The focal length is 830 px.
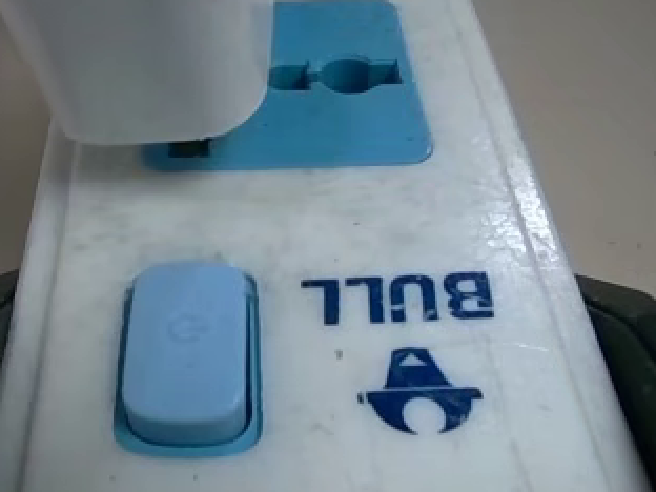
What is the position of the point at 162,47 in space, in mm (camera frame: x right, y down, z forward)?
(-14, -17, 69)

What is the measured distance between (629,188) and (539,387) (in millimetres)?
76

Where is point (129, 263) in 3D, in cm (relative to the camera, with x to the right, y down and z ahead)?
(-2.0, 0.2, 8.1)

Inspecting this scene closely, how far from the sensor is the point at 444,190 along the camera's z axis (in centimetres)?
9.1

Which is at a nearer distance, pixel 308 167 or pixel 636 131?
pixel 308 167

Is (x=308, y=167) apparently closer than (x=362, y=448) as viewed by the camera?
No

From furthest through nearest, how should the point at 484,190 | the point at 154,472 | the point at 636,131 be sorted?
the point at 636,131 → the point at 484,190 → the point at 154,472

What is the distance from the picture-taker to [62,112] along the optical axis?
0.08 m

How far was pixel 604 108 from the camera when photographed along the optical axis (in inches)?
6.12

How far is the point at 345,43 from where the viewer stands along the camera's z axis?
106 millimetres

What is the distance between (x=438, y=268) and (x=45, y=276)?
39 mm

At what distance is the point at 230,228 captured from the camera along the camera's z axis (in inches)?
3.36

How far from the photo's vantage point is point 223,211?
87 millimetres

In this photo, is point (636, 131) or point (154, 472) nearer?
point (154, 472)

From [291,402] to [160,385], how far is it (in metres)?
0.01

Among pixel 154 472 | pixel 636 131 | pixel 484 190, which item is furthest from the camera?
pixel 636 131

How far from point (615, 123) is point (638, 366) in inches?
3.31

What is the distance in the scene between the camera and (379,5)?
11.2 cm

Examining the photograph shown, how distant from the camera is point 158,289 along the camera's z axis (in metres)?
0.08

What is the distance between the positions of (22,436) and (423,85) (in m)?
0.06

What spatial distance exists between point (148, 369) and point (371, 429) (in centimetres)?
2.0

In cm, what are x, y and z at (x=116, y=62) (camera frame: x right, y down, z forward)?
(-1.8, -1.6, 6.9)

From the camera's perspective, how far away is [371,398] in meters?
0.07
